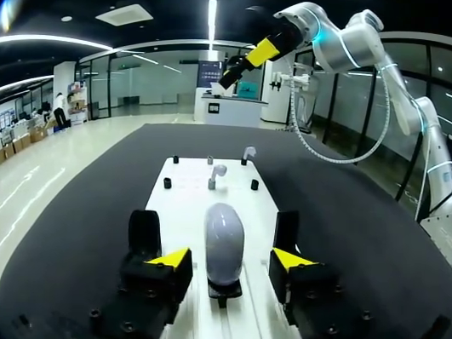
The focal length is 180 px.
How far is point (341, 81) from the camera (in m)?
2.607
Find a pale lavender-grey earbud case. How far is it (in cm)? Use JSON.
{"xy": [224, 242], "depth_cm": 8.9}
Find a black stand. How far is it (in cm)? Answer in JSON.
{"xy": [225, 293], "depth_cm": 9.5}
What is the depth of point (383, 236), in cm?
18.1
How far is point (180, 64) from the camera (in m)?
3.764
